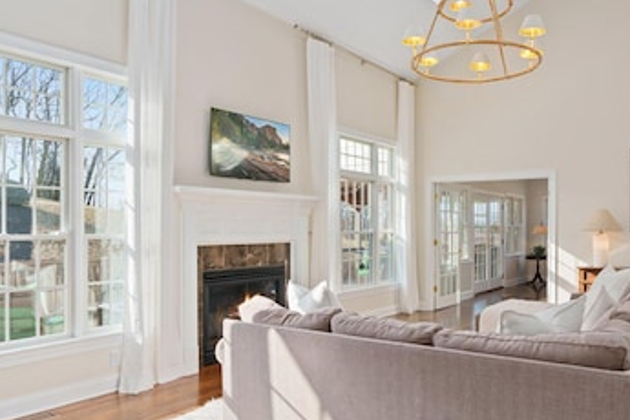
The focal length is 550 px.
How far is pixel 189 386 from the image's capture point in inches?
182

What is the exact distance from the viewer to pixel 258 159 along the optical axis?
579cm

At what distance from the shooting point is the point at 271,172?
233 inches

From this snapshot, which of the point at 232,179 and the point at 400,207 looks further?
the point at 400,207

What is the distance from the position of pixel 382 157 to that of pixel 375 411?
18.2 feet

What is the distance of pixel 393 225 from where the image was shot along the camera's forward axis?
26.0 ft

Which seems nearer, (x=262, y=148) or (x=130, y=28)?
(x=130, y=28)

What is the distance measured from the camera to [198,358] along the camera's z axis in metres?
5.10

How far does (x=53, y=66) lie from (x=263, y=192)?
218 cm

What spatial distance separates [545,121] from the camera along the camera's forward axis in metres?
7.00

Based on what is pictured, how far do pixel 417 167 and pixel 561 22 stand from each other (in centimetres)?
277

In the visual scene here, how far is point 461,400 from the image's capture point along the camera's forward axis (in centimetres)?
239

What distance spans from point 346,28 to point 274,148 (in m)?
1.83

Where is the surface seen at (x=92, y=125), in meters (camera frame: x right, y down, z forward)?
(-1.74, -0.67, 4.60)

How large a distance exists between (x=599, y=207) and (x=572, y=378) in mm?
5195

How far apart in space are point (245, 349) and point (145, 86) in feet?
8.16

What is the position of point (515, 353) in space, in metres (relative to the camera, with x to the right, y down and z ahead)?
(0.89, 0.63, 2.30)

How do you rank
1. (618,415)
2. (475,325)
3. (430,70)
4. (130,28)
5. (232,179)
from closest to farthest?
1. (618,415)
2. (130,28)
3. (232,179)
4. (475,325)
5. (430,70)

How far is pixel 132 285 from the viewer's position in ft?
15.0

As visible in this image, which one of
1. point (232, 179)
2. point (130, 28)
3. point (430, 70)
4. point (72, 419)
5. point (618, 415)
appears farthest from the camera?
point (430, 70)

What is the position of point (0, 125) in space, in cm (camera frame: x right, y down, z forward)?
(-212, -57, 401)

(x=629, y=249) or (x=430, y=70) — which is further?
(x=430, y=70)

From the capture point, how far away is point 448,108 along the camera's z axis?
7913mm
